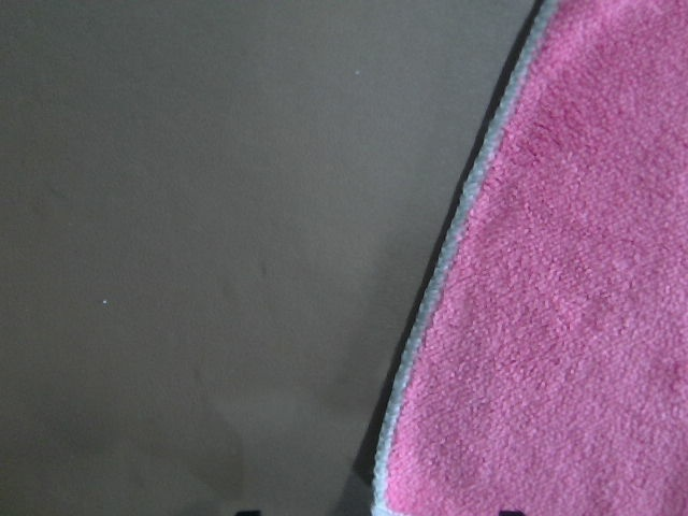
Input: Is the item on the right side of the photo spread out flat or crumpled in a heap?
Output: The part in view is spread out flat.
Input: How far away from the viewer does the towel at (558,321) sit in m? Round it.
Output: The depth is 0.17 m.
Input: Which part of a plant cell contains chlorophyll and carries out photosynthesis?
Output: The chloroplast contains chlorophyll and carries out photosynthesis.
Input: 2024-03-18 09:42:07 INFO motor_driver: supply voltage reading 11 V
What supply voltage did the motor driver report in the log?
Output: The motor driver reported a supply voltage of 11 V.
Input: What's the depth of the surface at (467,102) in this frame in m? Round it.
Output: The surface at (467,102) sits about 0.17 m away.
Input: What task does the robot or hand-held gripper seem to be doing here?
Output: It seems to be handling a cloth, perhaps to pick it up or fold it, though no grasp is visible yet.
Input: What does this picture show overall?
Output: It shows a close, dim view of a fuzzy pink cloth with a pale grey stitched edge on a plain dark greyish surface.
